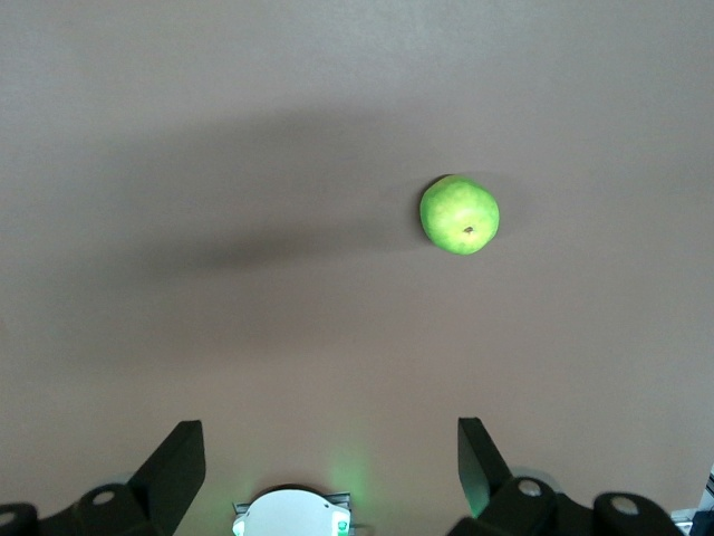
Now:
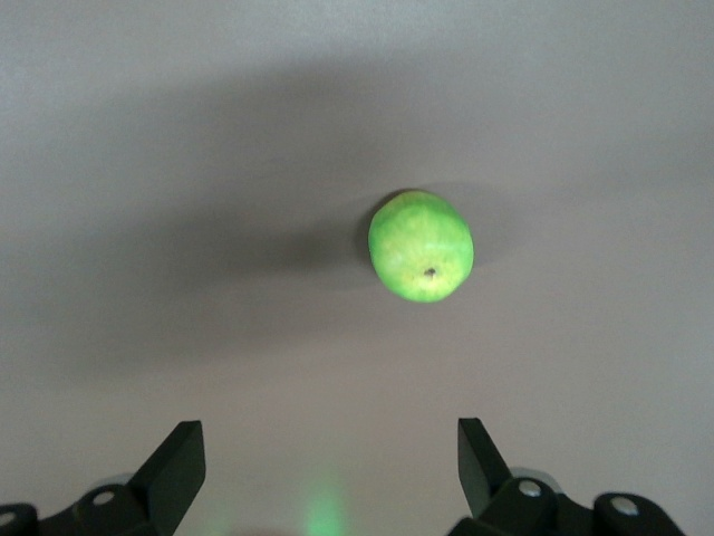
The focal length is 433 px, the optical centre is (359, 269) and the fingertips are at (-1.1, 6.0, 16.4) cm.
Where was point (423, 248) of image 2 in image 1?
[465, 211]
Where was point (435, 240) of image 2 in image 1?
[474, 206]
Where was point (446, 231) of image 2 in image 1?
[482, 200]
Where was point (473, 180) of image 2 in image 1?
[498, 170]
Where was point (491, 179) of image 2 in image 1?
[511, 170]
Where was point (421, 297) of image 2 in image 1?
[460, 249]
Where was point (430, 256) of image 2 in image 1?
[470, 217]
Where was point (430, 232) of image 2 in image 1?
[471, 200]
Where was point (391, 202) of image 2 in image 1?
[439, 181]
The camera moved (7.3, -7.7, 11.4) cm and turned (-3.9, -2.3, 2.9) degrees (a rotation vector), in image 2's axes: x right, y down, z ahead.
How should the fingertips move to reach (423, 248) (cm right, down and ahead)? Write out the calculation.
Same point in image 1: (465, 211)
Lens distortion: small
With the camera's turn undone = (465, 211) rotated by (3.9, 2.3, -2.9) degrees = (481, 174)
Shift in y = 174 - 248 = -74 px
Pixels from centre = 174 - 269 = -95 px
Depth = (focal length * move down - pixels from centre * move ahead) / shift = (433 * (-7.7) - (-95) * 11.4) / (-74) = (-3334.1 - (-1083)) / (-74) = -2251.1 / (-74) = 30.4 cm
Right of the camera = (x - centre x) * depth / focal length = (423 - 359) * 30.4 / 433 = 4.5 cm
Down from the camera = (y - centre y) * depth / focal length = (248 - 269) * 30.4 / 433 = -1.5 cm
From the fingertips = (right, down, depth) - fingertips = (4.5, -1.5, 30.4) - (-1.1, 6.0, 16.4) = (5.6, -7.5, 14.0) cm
Between the fingers? no
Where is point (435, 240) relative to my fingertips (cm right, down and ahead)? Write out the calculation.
Same point in image 1: (474, 206)
Lens distortion: small
With the camera's turn undone = (474, 206) rotated by (3.9, 2.3, -2.9) degrees = (490, 168)
Shift in y = 168 - 240 = -72 px
Pixels from centre = 168 - 269 = -101 px
Depth = (focal length * move down - pixels from centre * move ahead) / shift = (433 * (-7.7) - (-101) * 11.4) / (-72) = (-3334.1 - (-1151.4)) / (-72) = -2182.7 / (-72) = 30.3 cm
Right of the camera = (x - centre x) * depth / focal length = (435 - 359) * 30.3 / 433 = 5.3 cm
Down from the camera = (y - centre y) * depth / focal length = (240 - 269) * 30.3 / 433 = -2.0 cm
From the fingertips = (right, down, depth) - fingertips = (5.3, -2.0, 30.3) - (-1.1, 6.0, 16.4) = (6.4, -8.0, 13.9) cm
Between the fingers? no
